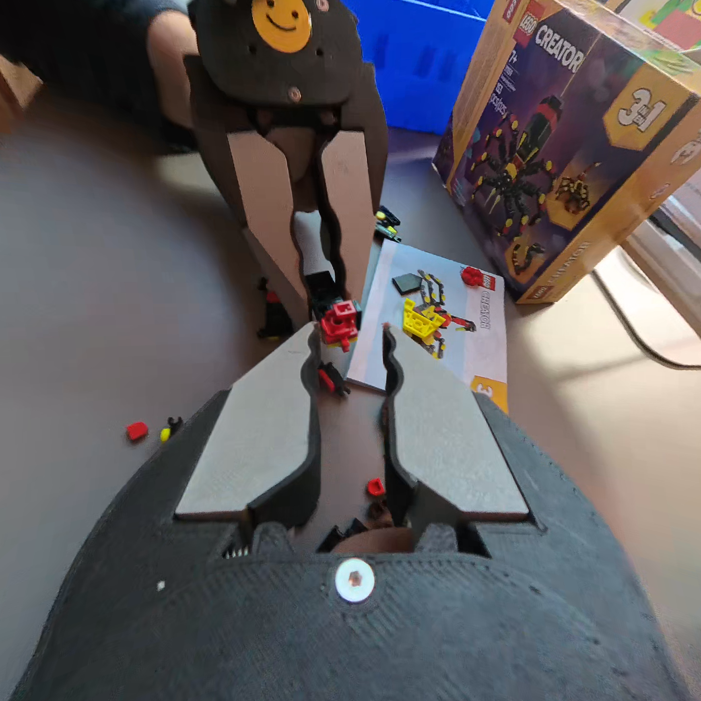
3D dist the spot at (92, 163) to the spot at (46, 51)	8 cm.
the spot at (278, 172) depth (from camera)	16 cm.
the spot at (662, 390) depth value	24 cm.
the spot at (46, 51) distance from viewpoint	24 cm.
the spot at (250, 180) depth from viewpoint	15 cm.
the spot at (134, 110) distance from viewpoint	26 cm.
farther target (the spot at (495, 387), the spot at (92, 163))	The spot at (92, 163).
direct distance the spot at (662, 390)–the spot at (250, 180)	31 cm.
